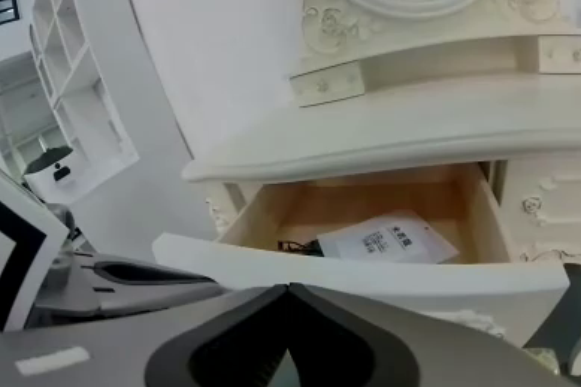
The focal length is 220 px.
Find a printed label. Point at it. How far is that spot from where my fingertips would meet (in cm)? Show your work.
Where the fingertips would meet: pixel (282, 280), depth ≈ 10.7 cm
Printed label: pixel (389, 241), depth ≈ 27.5 cm
Ahead = object depth − fingertip depth = 27.5 − 10.7 = 16.8 cm
Right of the fingertips ≈ 12.8 cm
Down from the fingertips ≈ 3.4 cm
Straight-line distance = √(ahead² + right² + down²) = √(16.8² + 12.8² + 3.4²) = 21.4 cm
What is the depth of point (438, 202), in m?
0.313
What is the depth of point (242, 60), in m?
0.694
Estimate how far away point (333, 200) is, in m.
0.404
